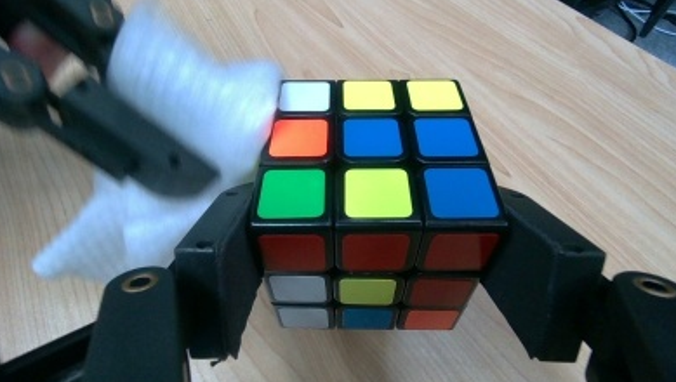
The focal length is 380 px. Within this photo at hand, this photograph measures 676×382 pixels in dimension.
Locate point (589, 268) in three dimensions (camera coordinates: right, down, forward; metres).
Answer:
(0.041, 0.013, 0.061)

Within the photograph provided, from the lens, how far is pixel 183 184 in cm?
9.8

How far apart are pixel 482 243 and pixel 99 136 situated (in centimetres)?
9.0

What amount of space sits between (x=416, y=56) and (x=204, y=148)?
23.0cm

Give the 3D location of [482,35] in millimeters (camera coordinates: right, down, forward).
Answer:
(116, -126, 307)

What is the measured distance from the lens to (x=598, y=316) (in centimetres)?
6.3

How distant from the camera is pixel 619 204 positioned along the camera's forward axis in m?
0.215

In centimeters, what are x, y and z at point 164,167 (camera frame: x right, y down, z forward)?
(-4.2, -0.6, 9.1)

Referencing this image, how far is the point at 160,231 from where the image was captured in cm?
10.9

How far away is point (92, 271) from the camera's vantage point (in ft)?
0.387

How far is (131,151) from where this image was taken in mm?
90

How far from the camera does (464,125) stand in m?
0.087

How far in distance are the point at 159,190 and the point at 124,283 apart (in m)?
0.045

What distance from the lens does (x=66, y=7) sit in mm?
90

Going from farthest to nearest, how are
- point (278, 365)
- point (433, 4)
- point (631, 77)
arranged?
1. point (433, 4)
2. point (631, 77)
3. point (278, 365)

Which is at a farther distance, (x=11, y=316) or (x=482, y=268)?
(x=11, y=316)

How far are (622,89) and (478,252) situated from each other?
0.279 m

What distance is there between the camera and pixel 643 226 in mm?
207

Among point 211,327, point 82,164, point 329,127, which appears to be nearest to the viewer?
point 211,327

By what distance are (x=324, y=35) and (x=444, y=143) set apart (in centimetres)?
24.4

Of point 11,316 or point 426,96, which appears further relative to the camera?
point 11,316

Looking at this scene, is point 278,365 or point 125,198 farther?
point 278,365

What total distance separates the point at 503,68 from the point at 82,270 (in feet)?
0.942
